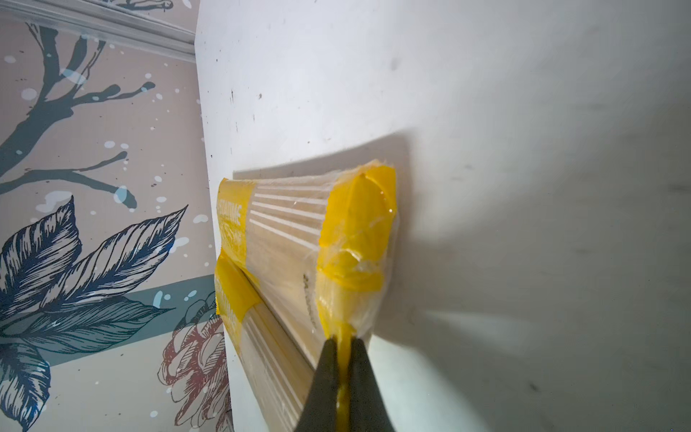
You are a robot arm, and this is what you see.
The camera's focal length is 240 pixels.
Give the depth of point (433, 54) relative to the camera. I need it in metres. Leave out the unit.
0.080
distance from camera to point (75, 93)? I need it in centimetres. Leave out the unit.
42.2
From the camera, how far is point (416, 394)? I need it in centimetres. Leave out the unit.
9.9
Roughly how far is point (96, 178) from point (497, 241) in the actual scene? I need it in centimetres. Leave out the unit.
60.4
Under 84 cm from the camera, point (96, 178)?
Yes.
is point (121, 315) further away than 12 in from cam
Yes.
